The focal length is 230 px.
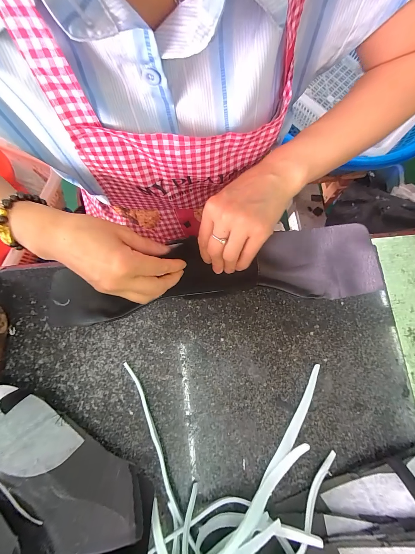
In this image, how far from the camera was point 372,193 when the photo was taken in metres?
0.497

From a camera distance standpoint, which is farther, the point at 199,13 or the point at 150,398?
the point at 150,398

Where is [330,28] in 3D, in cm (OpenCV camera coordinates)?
(10.4, -20.9, 19.6)

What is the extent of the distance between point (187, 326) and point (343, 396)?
0.198 m

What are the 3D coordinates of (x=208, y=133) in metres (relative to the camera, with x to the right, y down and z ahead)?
(0.001, -0.129, 0.208)

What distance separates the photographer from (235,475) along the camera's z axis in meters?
0.249

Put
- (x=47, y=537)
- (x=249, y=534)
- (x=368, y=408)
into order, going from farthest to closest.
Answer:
1. (x=368, y=408)
2. (x=249, y=534)
3. (x=47, y=537)

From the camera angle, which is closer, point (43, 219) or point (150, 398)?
point (43, 219)

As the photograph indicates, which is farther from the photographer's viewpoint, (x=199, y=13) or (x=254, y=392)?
(x=254, y=392)

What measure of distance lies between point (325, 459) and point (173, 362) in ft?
0.642

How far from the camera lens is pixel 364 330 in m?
0.284

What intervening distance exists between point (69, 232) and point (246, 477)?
1.012 feet

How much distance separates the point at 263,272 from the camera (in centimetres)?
27.0

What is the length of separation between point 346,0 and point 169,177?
19.6cm

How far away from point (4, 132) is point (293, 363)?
385 mm

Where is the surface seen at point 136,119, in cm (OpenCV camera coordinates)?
(-6.0, -13.3, 19.6)

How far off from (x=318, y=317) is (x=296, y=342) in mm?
42

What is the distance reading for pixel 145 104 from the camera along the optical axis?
7.68 inches

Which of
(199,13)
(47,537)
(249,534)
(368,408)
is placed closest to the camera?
(199,13)

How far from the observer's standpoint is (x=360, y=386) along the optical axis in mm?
268

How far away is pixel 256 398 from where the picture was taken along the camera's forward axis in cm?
26.6

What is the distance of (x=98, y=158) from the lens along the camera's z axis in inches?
8.57

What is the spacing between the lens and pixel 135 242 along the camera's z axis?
0.250 metres
